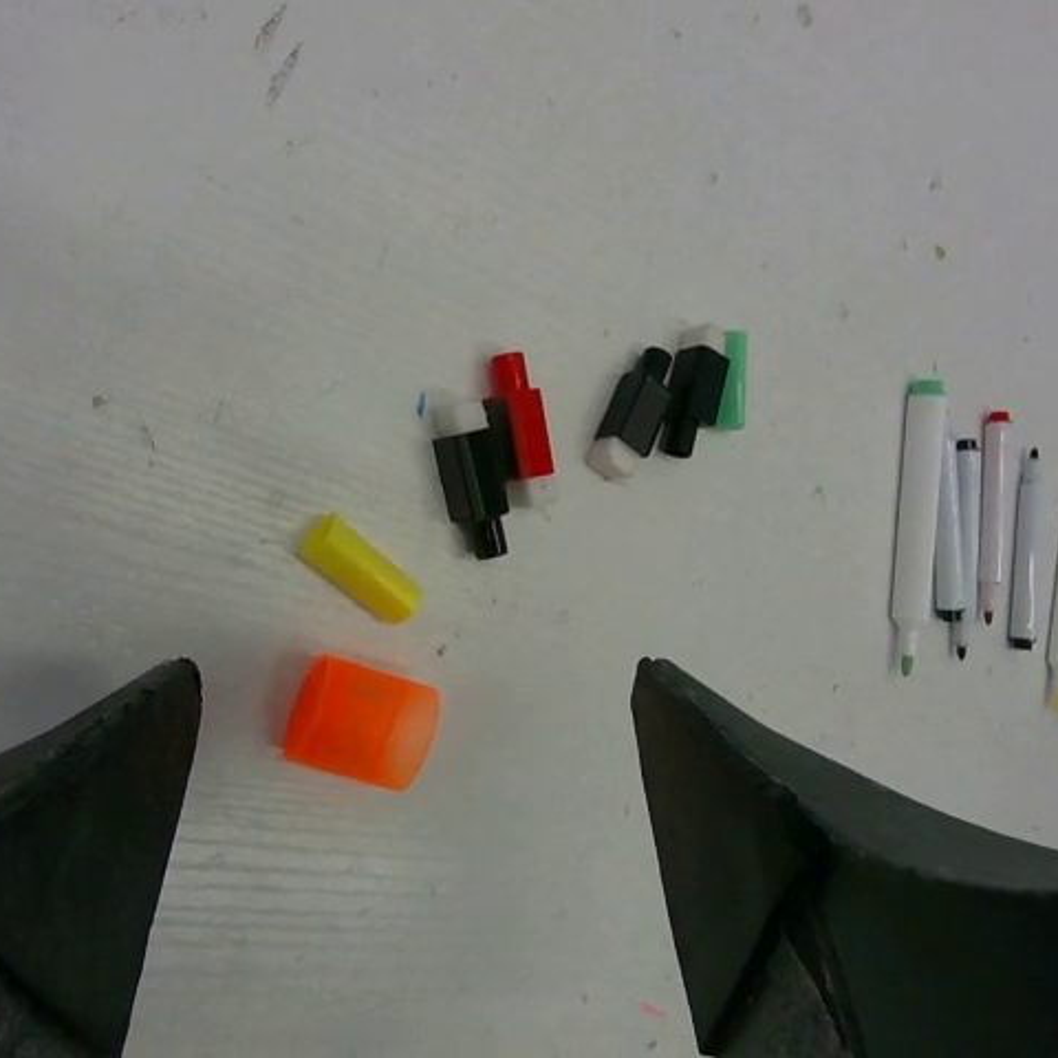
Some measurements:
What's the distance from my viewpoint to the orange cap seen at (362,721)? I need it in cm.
19.6 centimetres
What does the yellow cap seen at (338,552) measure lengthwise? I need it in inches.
1.3 inches
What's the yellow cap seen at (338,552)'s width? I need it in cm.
1.3 centimetres
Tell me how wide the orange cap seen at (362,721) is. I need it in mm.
33 millimetres
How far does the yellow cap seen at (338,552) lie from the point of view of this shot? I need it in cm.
20.0 centimetres
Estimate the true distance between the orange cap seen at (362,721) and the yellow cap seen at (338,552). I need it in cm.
3.9 centimetres
